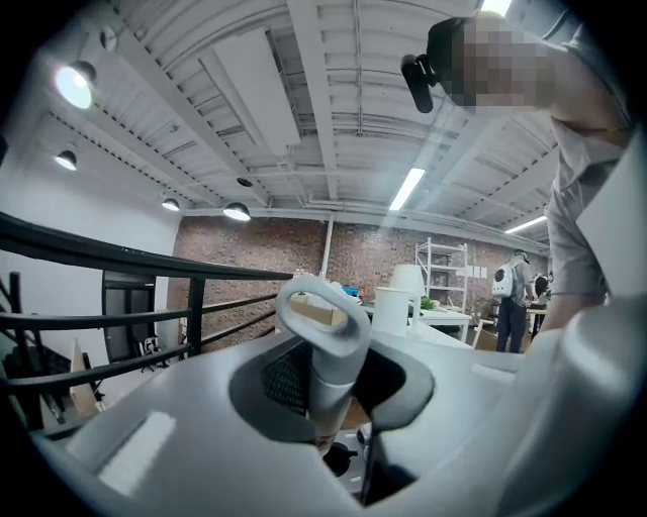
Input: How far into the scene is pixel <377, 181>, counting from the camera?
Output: around 2767mm
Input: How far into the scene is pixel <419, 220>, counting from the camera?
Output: around 3391mm
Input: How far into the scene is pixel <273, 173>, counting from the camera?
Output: around 2325mm
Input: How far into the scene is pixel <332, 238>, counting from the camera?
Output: around 3585mm
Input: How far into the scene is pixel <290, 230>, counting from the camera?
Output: around 3755mm
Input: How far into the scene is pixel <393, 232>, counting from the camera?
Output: around 3437mm
